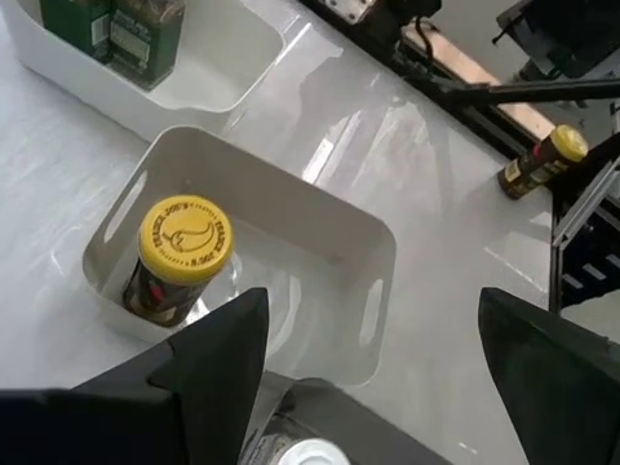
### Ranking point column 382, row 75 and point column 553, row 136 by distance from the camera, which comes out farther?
point column 382, row 75

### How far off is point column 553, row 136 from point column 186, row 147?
43.3 cm

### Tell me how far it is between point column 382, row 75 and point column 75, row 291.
46.0 cm

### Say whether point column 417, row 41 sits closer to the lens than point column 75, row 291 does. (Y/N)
N

